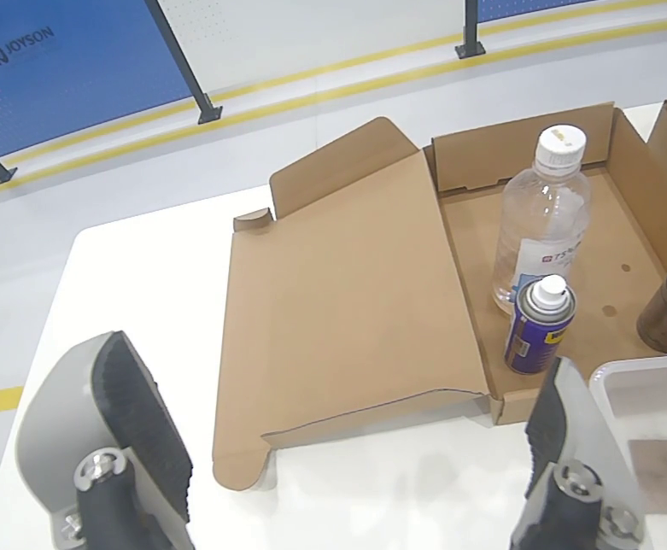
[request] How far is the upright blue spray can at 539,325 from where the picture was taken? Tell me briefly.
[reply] 0.30 m from the camera.
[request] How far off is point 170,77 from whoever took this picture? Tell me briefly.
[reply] Looks like 2.41 m.
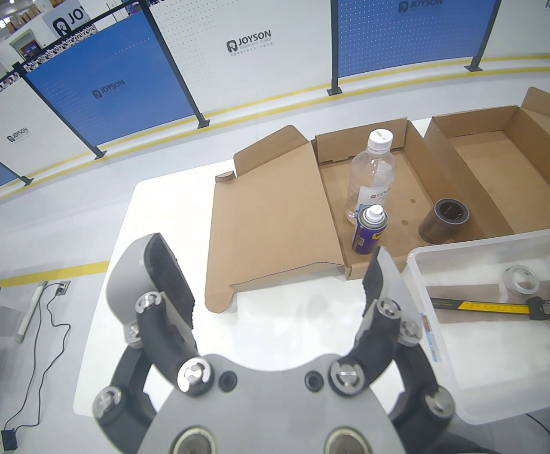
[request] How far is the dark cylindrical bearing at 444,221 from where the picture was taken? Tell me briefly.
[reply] 0.31 m from the camera.
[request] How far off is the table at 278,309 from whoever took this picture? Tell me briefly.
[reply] Looks like 0.37 m.
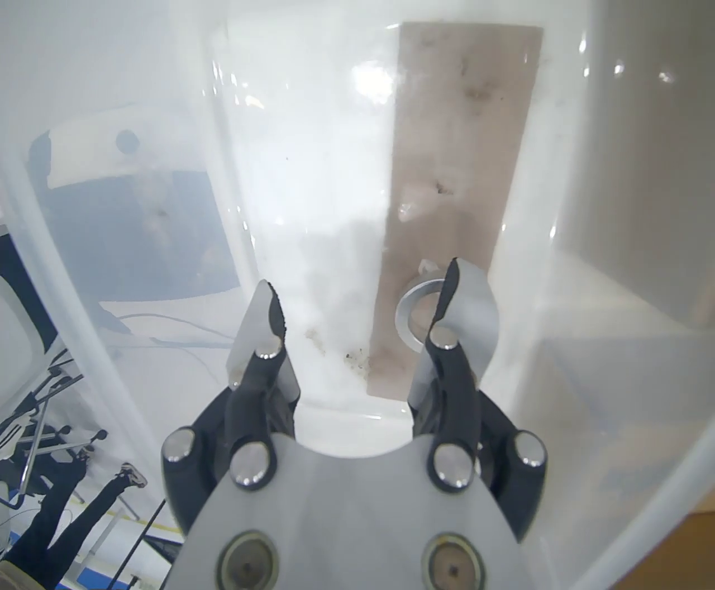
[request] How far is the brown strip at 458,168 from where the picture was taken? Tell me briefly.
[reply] 0.13 m from the camera.
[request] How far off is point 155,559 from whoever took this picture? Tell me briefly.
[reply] Looks like 1.92 m.
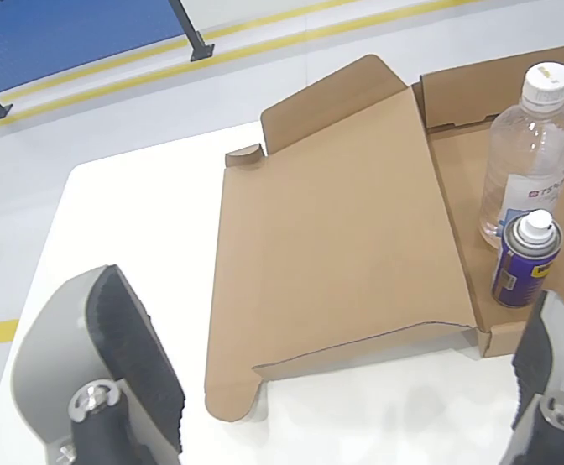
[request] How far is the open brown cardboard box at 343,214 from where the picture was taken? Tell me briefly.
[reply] 0.43 m from the camera.
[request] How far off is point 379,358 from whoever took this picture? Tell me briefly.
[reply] Looks like 0.37 m.
